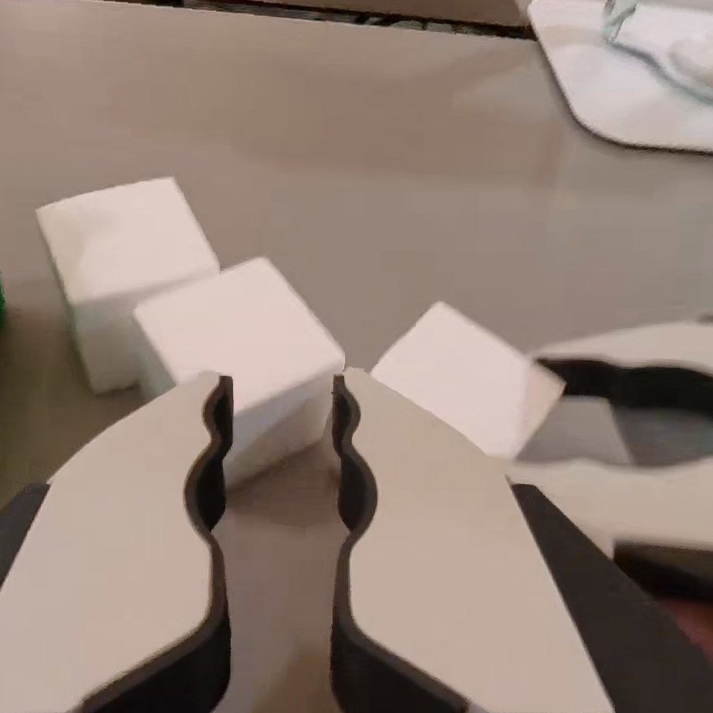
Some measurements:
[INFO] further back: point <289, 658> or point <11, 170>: point <11, 170>
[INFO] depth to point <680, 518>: 136 mm
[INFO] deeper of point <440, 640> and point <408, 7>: point <408, 7>
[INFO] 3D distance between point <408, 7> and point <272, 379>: 366 mm
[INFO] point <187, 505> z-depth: 85 mm
